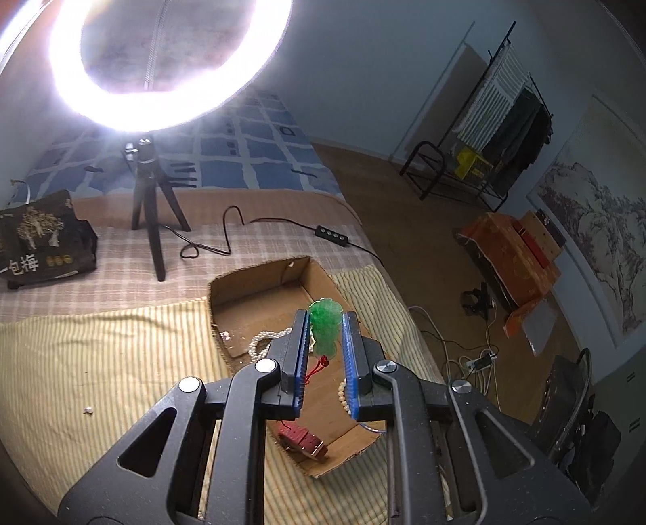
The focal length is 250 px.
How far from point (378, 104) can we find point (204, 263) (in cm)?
177.4

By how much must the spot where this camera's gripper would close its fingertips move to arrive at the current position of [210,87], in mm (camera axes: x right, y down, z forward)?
(-117, -208, 65)

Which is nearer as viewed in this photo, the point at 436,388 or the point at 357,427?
the point at 436,388

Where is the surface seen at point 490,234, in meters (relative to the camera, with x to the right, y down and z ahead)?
(1.065, -0.133, 1.333)

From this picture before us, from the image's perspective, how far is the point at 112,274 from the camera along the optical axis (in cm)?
28.1

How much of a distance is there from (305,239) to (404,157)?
197.7 cm

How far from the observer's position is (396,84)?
1.469 meters

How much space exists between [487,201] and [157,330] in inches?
137.59

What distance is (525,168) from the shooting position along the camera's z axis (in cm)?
169.3

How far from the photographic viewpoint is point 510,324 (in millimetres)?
1136

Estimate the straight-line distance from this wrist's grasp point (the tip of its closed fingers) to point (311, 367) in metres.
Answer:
0.224

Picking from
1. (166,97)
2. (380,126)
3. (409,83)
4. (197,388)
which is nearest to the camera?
(197,388)

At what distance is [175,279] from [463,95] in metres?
2.455

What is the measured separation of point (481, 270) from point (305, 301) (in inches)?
59.02

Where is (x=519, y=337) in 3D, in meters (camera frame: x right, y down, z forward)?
(1.244, 0.527, 1.150)

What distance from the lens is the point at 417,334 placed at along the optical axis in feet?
1.414

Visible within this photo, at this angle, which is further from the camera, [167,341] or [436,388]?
[167,341]

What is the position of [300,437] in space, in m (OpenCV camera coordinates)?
(-0.024, 0.185, 0.202)

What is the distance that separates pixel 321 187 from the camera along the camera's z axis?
2.192ft

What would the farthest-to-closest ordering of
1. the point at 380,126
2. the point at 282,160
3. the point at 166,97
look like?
the point at 380,126 > the point at 282,160 > the point at 166,97

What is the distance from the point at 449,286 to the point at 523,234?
0.874 meters

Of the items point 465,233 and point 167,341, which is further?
point 465,233

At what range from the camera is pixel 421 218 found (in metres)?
1.544

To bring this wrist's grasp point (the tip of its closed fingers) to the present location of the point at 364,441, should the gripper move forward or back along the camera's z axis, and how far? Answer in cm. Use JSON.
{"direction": "forward", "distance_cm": 9.6}

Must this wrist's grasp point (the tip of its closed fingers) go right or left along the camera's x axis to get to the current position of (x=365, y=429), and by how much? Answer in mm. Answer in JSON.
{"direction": "right", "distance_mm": 53}

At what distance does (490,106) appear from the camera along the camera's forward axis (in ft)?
4.316

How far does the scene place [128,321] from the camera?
0.251m
